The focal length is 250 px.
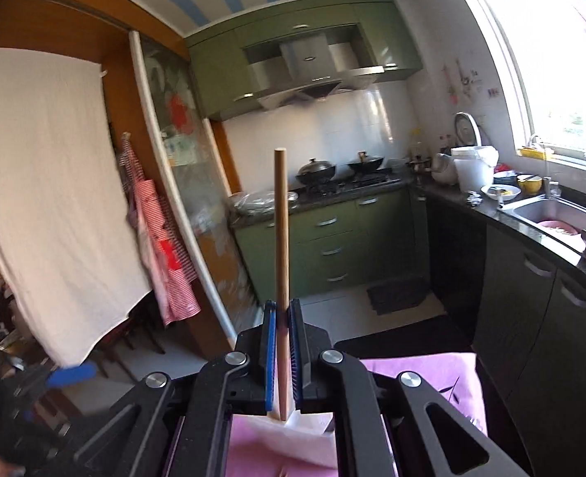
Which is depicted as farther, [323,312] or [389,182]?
[323,312]

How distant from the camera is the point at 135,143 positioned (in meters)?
1.104

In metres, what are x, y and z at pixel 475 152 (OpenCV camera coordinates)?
(0.865, -0.410, 0.918)

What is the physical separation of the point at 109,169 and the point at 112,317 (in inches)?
30.09

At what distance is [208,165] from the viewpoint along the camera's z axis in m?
1.669

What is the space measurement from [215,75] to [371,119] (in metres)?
1.340

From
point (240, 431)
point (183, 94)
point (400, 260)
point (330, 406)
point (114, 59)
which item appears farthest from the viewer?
point (400, 260)

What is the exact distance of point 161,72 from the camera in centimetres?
116.7

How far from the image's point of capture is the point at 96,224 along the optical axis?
0.918m

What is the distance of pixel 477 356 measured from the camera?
931mm

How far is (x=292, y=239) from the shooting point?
1804 millimetres

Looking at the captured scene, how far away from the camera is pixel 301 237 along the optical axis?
1795 millimetres

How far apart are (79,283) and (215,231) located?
0.930 m

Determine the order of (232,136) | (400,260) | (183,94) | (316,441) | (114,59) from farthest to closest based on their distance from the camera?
1. (232,136)
2. (400,260)
3. (183,94)
4. (114,59)
5. (316,441)

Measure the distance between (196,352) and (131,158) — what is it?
4.737 feet

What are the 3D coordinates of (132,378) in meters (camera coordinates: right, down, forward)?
(-1.182, 1.036, 1.390)

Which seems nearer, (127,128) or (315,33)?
(127,128)

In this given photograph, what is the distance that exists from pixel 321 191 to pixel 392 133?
0.904 meters

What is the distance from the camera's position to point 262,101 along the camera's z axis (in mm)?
1652

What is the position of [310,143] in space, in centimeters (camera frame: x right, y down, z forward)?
(16.0, -81.4, 206.7)

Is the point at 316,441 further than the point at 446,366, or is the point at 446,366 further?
the point at 446,366

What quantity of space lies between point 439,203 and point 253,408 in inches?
55.12

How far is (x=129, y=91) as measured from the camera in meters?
0.999
